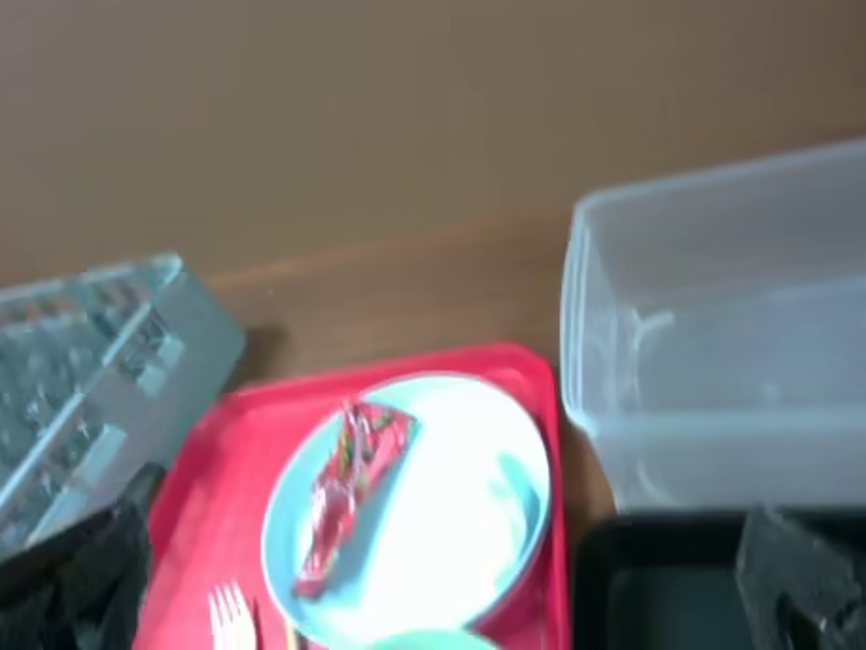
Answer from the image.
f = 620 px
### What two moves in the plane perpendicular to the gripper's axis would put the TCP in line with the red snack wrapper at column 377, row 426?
1.9 in to the left; 7.1 in down

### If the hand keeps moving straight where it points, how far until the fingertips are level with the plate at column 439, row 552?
7.4 in

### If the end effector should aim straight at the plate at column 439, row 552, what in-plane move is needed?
0.2 in to the left; 7.9 in down

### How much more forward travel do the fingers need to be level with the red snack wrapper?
11.1 in

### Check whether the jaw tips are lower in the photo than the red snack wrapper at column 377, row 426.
yes

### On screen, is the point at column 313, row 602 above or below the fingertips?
below

